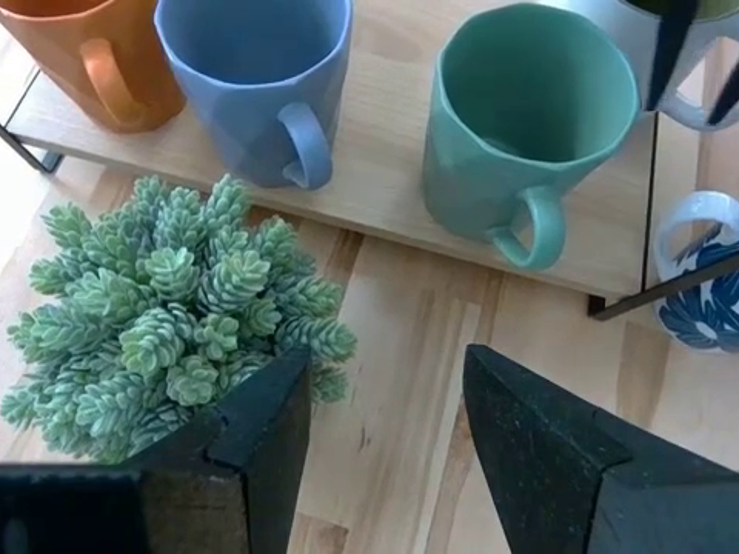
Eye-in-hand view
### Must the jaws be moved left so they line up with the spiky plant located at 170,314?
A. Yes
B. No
A

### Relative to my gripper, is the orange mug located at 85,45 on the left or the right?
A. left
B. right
A

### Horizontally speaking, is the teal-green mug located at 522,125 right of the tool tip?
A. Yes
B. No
A

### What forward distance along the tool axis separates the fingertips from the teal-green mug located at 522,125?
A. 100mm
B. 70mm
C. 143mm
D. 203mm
D

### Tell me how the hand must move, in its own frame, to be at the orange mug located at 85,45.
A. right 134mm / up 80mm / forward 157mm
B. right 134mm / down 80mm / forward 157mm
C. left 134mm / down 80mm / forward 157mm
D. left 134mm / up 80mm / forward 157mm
D

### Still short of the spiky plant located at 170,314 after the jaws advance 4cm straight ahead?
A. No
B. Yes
B

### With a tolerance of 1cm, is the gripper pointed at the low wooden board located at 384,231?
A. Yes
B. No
B

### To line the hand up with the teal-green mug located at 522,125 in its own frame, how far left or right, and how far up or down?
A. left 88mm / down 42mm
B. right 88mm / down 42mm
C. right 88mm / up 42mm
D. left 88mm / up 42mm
C

